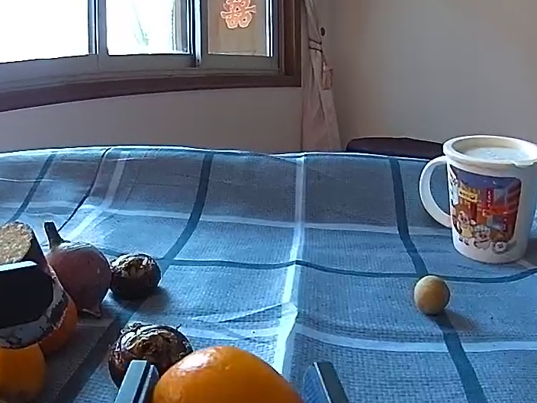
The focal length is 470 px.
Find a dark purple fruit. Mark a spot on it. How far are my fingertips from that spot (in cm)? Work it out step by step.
Where the fingertips would meet: at (231, 381), depth ≈ 12.9 cm
Dark purple fruit: at (160, 345), depth ≈ 21.8 cm
Forward = object depth − fingertip depth = 21.8 − 12.9 = 8.9 cm
Right of the fingertips ≈ -3.3 cm
Down from the fingertips ≈ 0.8 cm
Straight-line distance = √(forward² + right² + down²) = √(8.9² + (-3.3)² + 0.8²) = 9.5 cm
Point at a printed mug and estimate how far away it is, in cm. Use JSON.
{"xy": [490, 172], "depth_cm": 33.3}
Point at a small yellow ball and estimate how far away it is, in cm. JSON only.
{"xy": [432, 293], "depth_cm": 28.8}
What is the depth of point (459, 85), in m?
2.127
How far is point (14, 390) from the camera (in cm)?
20.1
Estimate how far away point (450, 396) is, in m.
0.212
